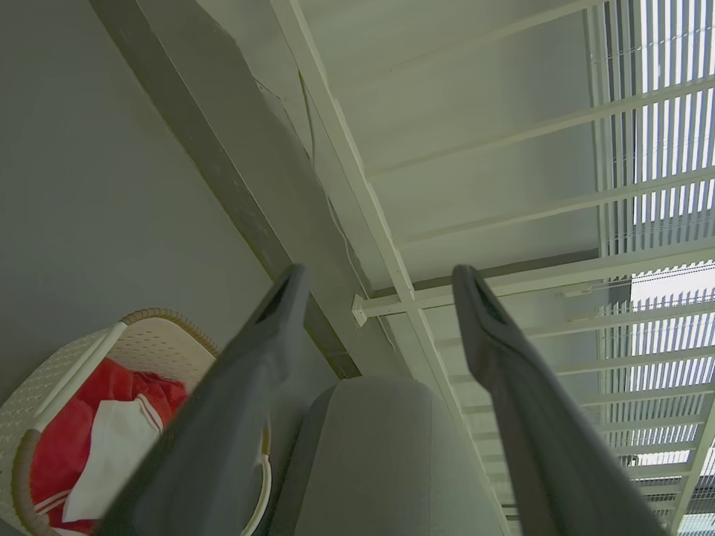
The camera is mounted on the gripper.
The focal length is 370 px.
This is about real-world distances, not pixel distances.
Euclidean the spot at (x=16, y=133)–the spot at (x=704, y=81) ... 1.076 meters
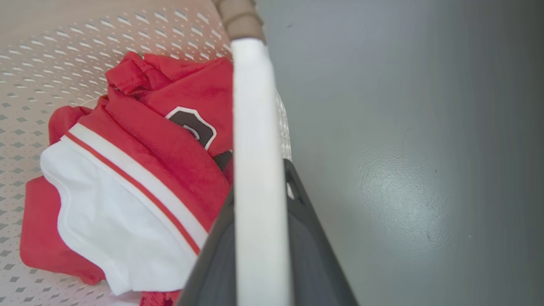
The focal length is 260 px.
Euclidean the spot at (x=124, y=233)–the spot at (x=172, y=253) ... 0.036 meters
